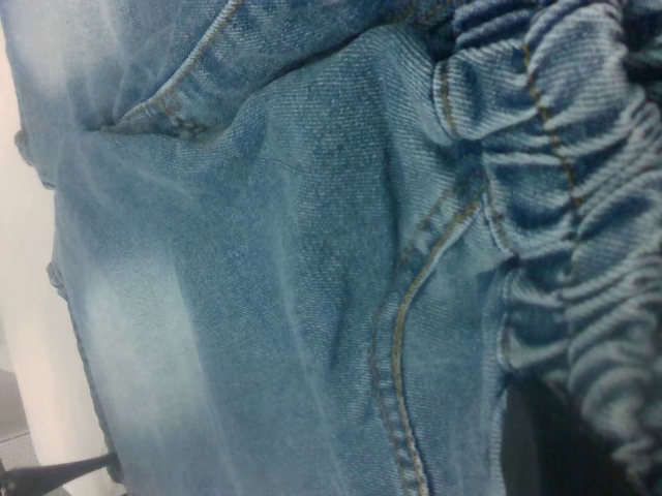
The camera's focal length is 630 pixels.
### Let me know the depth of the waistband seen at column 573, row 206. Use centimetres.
12.4 centimetres.

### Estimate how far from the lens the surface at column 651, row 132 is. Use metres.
0.114 metres, roughly.

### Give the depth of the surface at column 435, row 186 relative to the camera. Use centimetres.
The camera is 14.8 centimetres from the surface at column 435, row 186.

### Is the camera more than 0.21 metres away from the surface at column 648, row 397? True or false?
False.

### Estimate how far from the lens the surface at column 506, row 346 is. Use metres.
The surface at column 506, row 346 sits about 0.138 metres away.

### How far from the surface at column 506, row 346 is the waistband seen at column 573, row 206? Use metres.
Just about 0.034 metres.

